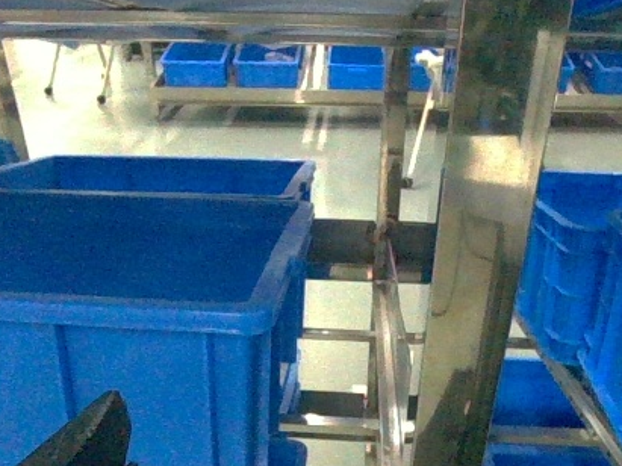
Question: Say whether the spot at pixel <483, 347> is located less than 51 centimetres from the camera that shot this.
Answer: yes

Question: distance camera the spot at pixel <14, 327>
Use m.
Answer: 0.395 metres

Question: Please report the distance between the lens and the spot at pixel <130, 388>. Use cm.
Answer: 40.3 centimetres

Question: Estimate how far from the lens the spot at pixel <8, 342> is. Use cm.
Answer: 40.0 centimetres

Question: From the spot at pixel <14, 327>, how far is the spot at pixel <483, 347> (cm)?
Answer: 29.4 centimetres

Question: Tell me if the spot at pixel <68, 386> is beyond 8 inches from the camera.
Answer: yes

